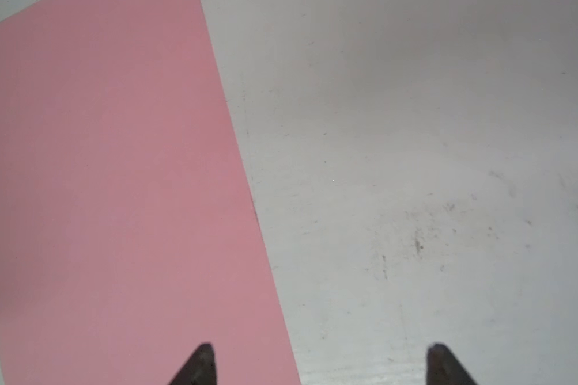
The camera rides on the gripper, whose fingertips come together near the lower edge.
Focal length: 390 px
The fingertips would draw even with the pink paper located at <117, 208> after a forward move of 0.137 metres.
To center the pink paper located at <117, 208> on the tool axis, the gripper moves 0.125 metres to the left and 0.053 metres down.
